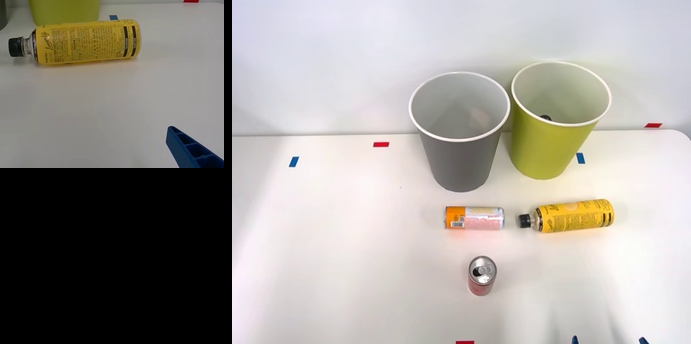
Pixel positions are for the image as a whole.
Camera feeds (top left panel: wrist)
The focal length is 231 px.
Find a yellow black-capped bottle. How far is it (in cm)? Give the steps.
Location: (78, 41)
Opposite edges: (9, 48), (140, 38)
Span in pixels = sqrt((140 - 9)^2 + (48 - 38)^2) = 131 px
True span: about 20.3 cm
Depth = focal length * true span / span in pixels = 231 * 20.3 / 131 = 35.8 cm
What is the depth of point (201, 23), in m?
0.524
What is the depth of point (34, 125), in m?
0.271
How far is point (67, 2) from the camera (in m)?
0.465
